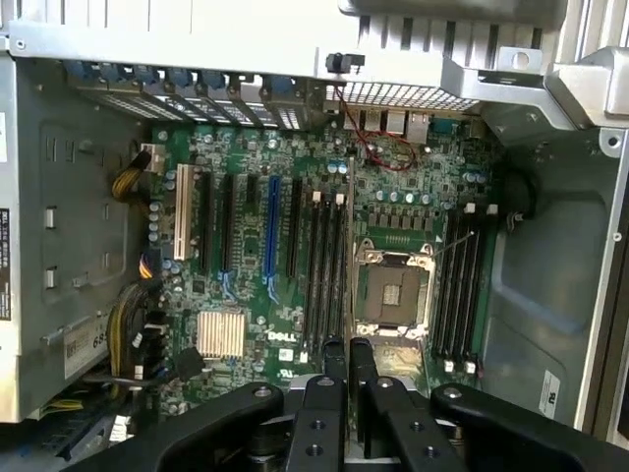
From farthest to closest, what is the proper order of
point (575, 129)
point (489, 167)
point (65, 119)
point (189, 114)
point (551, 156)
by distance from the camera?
point (489, 167) → point (189, 114) → point (551, 156) → point (65, 119) → point (575, 129)

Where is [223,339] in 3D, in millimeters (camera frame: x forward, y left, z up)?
(367, 86, -94)

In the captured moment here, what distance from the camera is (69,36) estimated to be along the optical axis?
7.73 inches

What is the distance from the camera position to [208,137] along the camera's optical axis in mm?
350

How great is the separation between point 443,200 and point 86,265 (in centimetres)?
29.9

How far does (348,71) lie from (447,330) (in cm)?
26.4

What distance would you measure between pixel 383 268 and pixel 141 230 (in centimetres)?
22.7

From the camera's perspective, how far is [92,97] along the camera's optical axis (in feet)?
0.855

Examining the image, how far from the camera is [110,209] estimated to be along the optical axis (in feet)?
1.007

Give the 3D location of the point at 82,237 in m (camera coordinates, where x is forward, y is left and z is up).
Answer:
(0.272, 0.164, 0.002)

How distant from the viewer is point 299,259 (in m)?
0.363

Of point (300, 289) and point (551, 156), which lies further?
point (300, 289)

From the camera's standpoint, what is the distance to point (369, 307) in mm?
365

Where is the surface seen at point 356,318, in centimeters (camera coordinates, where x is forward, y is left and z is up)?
(36.6, -4.0, -7.3)

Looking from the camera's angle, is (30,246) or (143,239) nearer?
(30,246)

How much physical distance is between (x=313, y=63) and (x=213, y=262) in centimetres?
22.1

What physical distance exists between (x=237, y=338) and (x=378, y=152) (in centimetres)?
21.7

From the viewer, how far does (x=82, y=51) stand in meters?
0.197

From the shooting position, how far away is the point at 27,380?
0.231 m

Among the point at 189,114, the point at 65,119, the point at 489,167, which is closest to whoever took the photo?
the point at 65,119

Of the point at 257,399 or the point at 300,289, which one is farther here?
the point at 300,289

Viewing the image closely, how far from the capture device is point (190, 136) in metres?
0.351

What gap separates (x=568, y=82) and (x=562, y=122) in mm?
23
